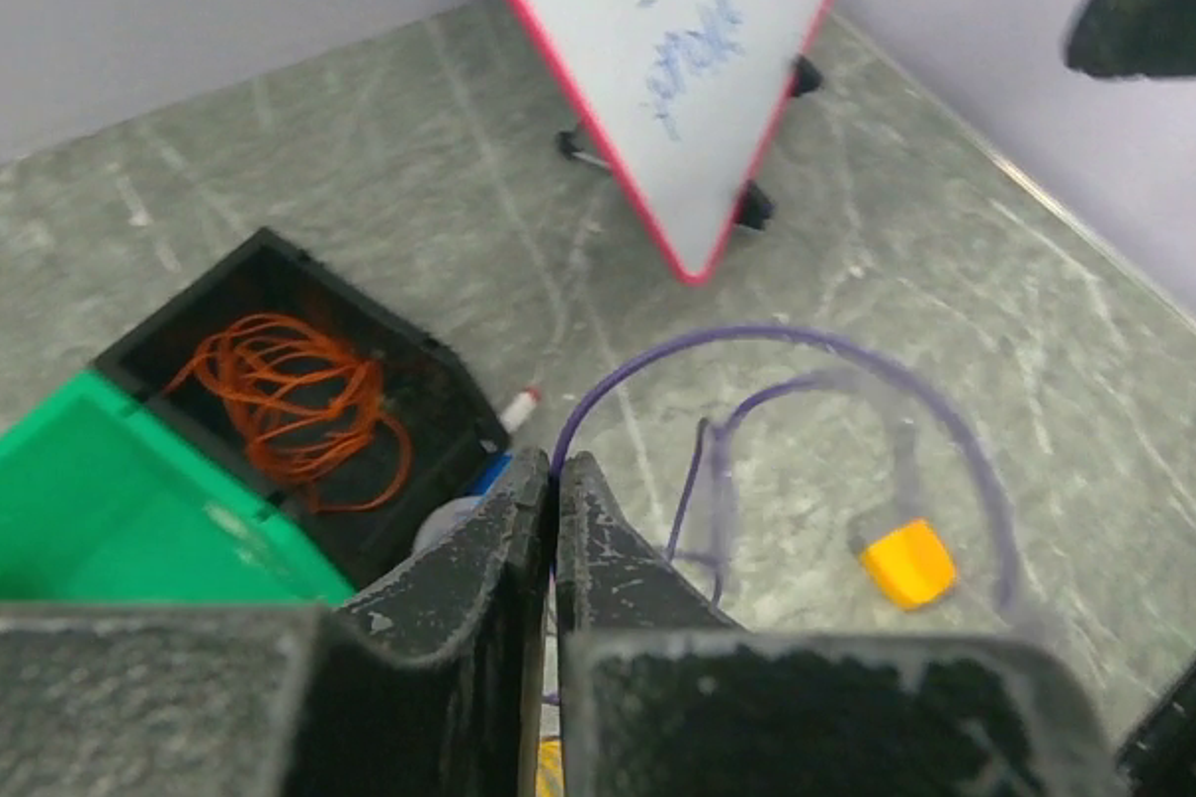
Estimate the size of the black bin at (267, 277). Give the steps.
Actual size ≈ 17.6 cm
Opposite edges: (189, 289), (444, 501)
Size in the image = √((444 - 189)² + (501 - 289)²) = 332 px
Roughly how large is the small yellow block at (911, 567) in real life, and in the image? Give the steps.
Actual size ≈ 4.3 cm
Opposite edges: (888, 534), (934, 598)
Size in the image = √((934 - 888)² + (598 - 534)²) = 79 px
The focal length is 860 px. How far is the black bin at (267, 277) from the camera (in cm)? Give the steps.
Distance = focal length × actual size / size in the image = 860 × 17.6 / 332 = 45.6 cm
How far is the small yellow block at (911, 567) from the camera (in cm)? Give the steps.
Distance = focal length × actual size / size in the image = 860 × 4.3 / 79 = 46.8 cm
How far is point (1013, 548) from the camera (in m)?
0.526
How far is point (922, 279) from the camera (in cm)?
63.1
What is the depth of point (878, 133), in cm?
70.8
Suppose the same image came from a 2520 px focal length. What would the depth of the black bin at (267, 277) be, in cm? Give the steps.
Distance = focal length × actual size / size in the image = 2520 × 17.6 / 332 = 133.6 cm
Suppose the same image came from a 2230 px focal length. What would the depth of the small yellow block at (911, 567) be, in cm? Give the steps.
Distance = focal length × actual size / size in the image = 2230 × 4.3 / 79 = 121.4 cm
